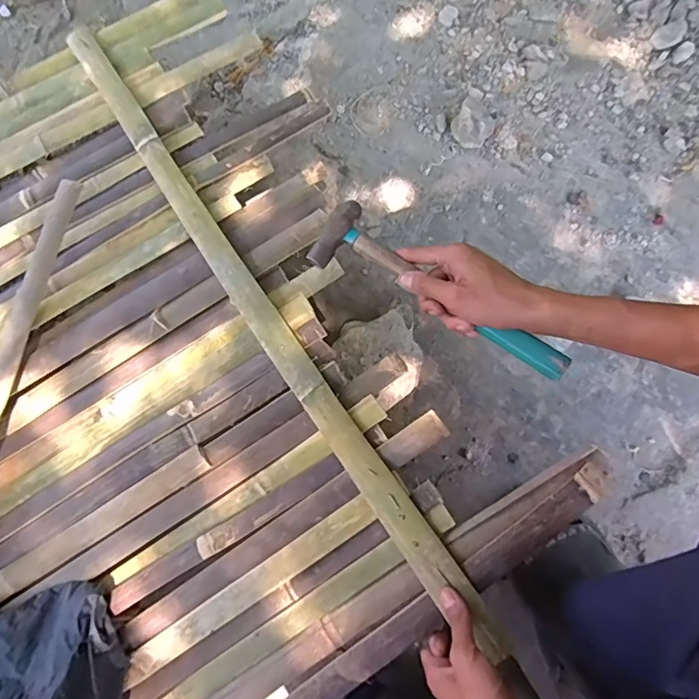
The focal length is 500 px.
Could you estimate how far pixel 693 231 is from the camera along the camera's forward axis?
76.0cm

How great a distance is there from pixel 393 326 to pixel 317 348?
131mm

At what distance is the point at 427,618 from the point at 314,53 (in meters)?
0.807

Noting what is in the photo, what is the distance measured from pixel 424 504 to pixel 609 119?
26.34 inches

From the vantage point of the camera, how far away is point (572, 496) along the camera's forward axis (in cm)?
51.3

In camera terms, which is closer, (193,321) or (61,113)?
(193,321)

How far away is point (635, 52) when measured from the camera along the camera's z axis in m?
0.787

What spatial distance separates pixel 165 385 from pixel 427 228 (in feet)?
1.416

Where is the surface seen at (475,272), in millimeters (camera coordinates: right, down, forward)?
(117, -72, 460)

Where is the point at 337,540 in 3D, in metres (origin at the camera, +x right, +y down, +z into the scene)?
(-0.013, 0.198, 0.520)

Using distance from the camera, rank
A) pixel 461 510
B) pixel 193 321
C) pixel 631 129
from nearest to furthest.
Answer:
pixel 193 321 < pixel 461 510 < pixel 631 129

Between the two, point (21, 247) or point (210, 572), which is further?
point (21, 247)

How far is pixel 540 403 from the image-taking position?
0.691 meters

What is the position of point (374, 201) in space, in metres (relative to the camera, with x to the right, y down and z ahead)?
(0.038, -0.224, 0.742)

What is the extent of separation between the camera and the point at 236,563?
1.718 feet

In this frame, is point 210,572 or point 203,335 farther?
point 203,335

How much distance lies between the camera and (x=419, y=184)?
750mm

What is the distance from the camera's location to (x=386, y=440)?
53.5 centimetres

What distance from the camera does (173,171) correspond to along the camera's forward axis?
61.1 cm

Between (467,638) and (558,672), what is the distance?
0.850ft

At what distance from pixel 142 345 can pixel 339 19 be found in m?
0.627

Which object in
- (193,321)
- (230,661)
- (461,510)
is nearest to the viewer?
(230,661)

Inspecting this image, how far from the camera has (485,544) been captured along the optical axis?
0.511 m
